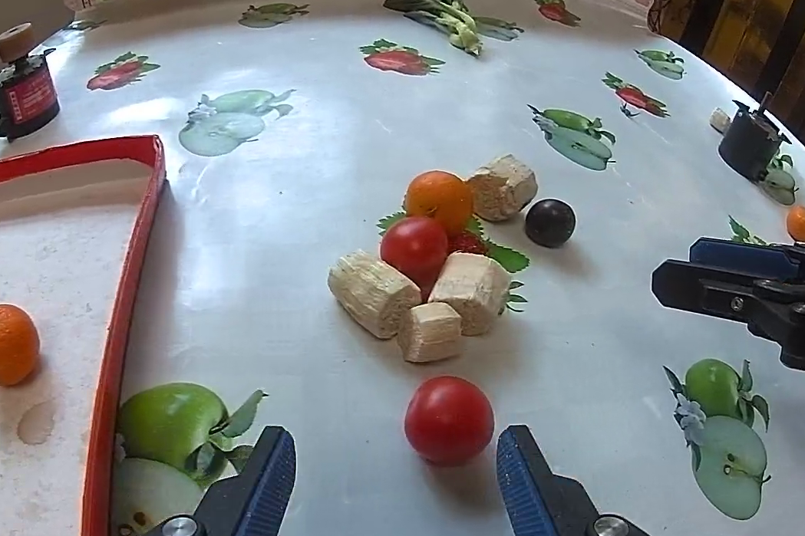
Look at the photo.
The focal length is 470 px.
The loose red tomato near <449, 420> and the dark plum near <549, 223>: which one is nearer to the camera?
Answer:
loose red tomato
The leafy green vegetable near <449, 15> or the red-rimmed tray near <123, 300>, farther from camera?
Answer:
leafy green vegetable
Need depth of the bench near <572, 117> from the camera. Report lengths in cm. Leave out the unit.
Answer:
36.7
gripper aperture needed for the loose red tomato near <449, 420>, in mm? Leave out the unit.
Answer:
33
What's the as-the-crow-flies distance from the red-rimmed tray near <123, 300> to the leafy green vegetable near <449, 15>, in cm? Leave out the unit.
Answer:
45.9
